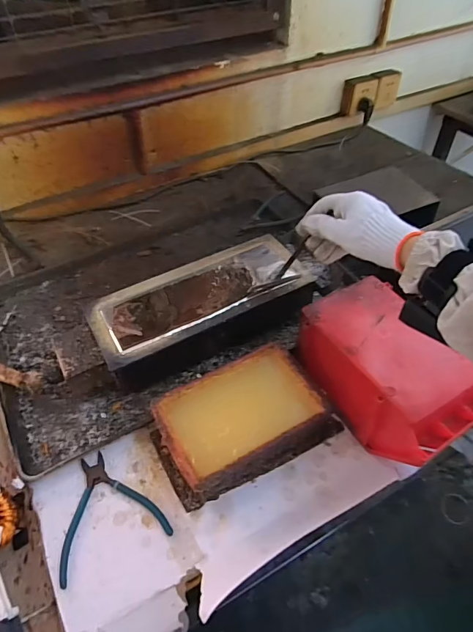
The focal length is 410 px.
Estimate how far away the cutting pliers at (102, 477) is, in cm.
50.3
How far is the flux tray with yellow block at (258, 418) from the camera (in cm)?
54.3
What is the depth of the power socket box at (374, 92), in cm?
117.2
